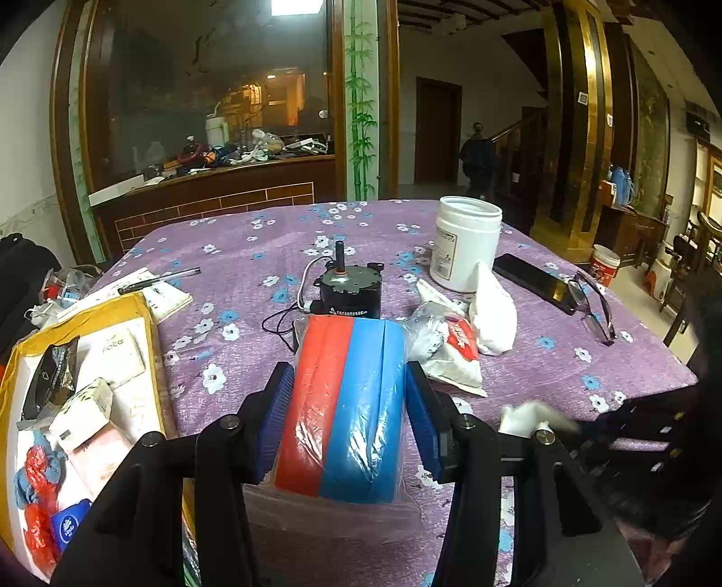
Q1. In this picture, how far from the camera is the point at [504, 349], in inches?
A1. about 8.9 inches

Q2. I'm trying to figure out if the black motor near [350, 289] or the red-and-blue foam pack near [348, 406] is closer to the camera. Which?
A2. the red-and-blue foam pack

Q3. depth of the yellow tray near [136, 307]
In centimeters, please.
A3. about 25.1 centimeters

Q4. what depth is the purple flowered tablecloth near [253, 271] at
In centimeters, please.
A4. about 38.2 centimeters

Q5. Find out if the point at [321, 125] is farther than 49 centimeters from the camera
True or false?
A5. true

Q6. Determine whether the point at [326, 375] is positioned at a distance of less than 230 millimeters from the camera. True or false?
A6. true

